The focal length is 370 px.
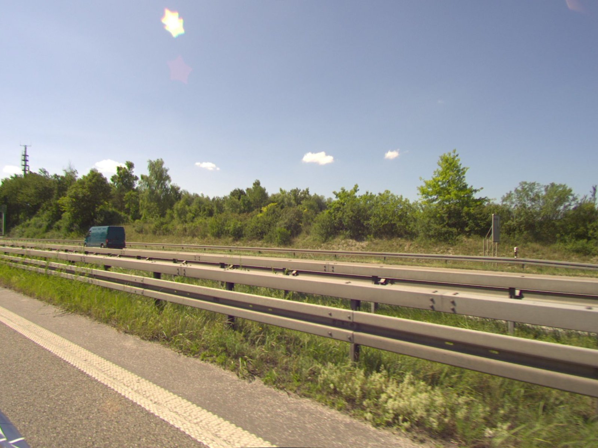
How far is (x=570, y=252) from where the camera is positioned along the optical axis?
24.9 meters

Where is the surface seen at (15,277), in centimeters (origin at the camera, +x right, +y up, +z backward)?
(-743, -136, -945)

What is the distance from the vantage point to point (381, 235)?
114ft

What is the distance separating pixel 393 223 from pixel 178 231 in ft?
110

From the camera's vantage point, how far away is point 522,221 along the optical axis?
93.4 feet

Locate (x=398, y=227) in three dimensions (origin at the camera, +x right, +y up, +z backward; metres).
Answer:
(9.25, -0.32, -35.02)

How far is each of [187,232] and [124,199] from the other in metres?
29.6

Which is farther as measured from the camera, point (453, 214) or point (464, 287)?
point (453, 214)

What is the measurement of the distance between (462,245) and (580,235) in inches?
281

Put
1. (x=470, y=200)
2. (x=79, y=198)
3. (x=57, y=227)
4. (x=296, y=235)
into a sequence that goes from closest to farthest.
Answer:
(x=470, y=200) → (x=296, y=235) → (x=79, y=198) → (x=57, y=227)

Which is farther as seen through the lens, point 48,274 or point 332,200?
point 332,200

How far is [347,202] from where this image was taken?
36624 millimetres

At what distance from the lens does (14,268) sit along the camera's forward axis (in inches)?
400

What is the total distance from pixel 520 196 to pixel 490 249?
4.24 metres

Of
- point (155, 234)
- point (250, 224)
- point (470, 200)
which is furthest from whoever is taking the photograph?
point (155, 234)

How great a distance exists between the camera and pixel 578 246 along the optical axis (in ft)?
81.2

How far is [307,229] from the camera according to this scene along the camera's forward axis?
40.6 m

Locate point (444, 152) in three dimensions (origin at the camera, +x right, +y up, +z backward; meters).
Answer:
(12.43, 5.98, -32.64)

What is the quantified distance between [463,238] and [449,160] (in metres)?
7.13

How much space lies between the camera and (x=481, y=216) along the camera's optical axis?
2944cm

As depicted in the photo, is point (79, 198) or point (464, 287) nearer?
point (464, 287)

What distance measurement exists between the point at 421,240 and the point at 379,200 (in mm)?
5740

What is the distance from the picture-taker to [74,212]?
66.9m
